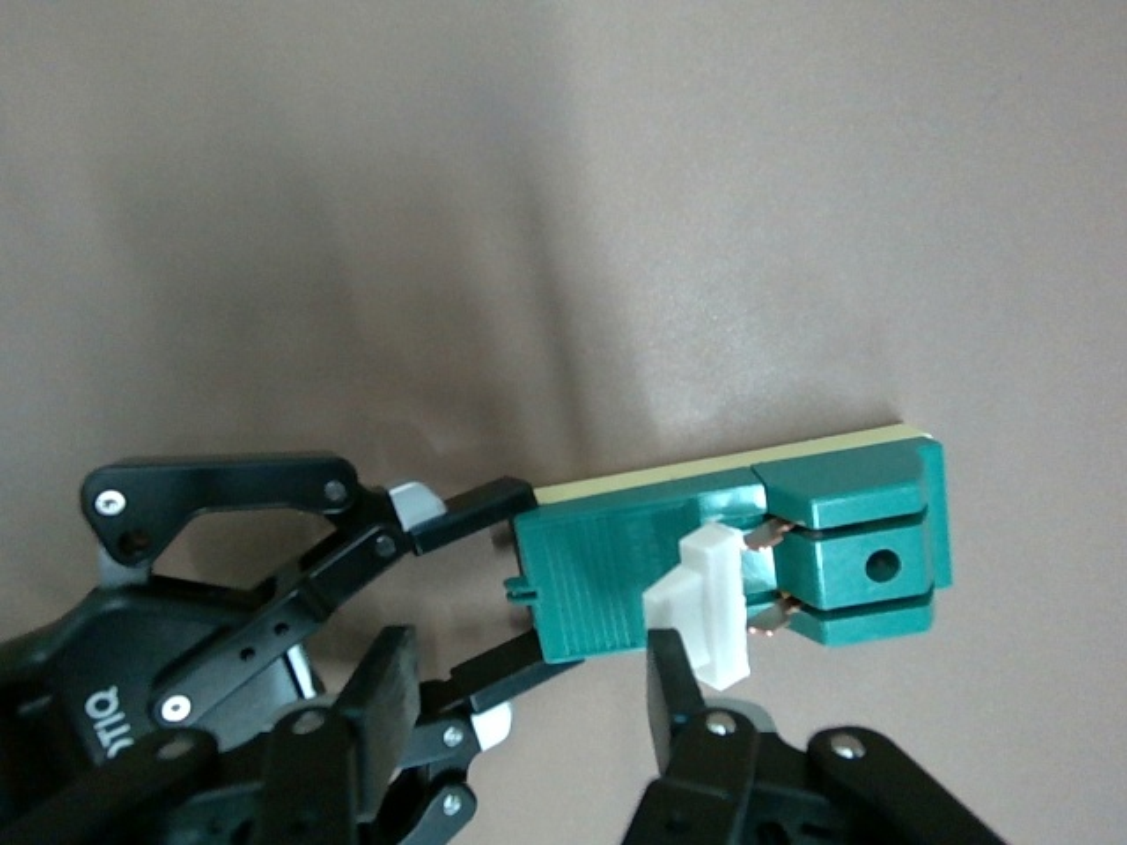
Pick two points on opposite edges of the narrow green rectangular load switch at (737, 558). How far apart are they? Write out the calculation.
True span ≈ 12.3 cm
Edges: (511, 599), (946, 521)
Apparent span = √((946 − 511)² + (599 − 521)²) = 442 px
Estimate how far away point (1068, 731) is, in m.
0.229
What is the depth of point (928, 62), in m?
0.191
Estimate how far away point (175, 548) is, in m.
0.215
